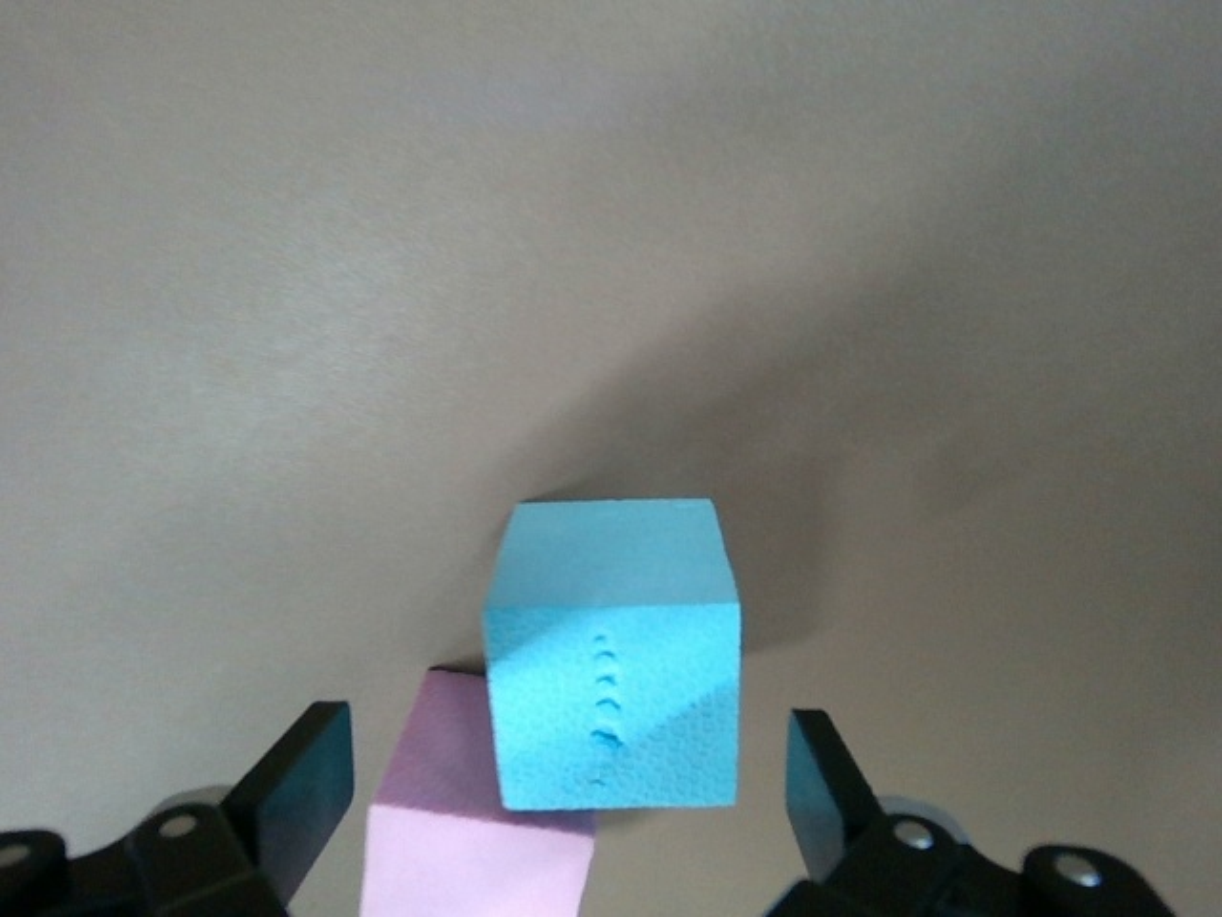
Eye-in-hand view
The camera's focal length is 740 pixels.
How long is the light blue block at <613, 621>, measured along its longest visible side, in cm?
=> About 8.2 cm, I think.
